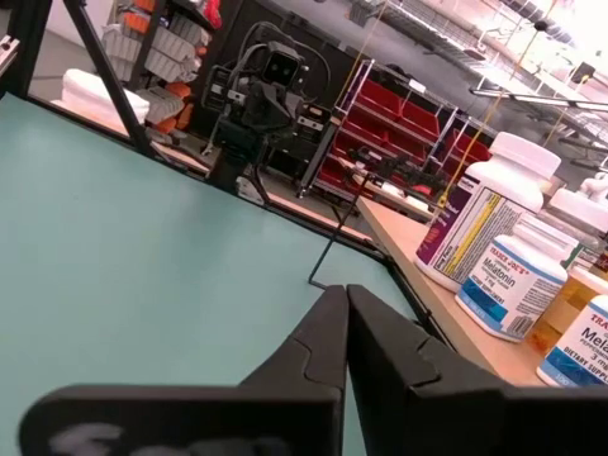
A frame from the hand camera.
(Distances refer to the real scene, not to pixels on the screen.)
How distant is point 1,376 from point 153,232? roughly 0.272 m
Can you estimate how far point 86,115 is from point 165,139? roughly 2.687 m
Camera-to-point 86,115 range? roughly 0.731 m
